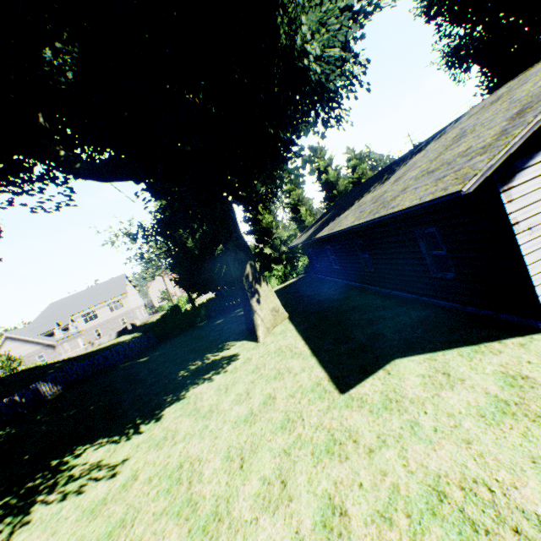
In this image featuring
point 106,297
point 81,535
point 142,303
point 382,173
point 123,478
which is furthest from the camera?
point 142,303

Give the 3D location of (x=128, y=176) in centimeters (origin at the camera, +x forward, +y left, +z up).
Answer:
(1340, 706, 467)

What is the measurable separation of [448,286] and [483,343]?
92.8 inches

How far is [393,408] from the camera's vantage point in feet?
18.1

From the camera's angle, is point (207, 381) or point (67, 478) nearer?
point (67, 478)

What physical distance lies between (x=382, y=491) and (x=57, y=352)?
54638 mm

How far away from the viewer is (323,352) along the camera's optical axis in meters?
9.32

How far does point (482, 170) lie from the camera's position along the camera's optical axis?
483 centimetres

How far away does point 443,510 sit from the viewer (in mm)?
3486

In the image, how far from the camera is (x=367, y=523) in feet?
12.2

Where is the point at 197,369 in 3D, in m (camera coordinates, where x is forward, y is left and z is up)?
(13.43, 3.63, -4.93)

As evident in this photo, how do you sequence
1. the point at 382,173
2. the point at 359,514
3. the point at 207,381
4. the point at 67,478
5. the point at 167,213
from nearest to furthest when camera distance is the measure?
the point at 359,514 < the point at 67,478 < the point at 207,381 < the point at 382,173 < the point at 167,213

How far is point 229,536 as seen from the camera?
14.3 ft

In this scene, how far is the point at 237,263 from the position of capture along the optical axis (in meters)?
14.6

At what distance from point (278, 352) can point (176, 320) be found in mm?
19001

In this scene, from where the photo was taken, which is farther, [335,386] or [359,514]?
[335,386]

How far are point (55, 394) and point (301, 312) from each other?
661 inches

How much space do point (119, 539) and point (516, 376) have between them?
8150 mm

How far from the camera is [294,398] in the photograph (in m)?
7.38

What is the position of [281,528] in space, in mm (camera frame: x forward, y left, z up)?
(4137, -162, -3949)

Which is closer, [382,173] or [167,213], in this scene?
[382,173]

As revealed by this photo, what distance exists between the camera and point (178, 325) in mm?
27125

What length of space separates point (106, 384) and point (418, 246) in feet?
60.7
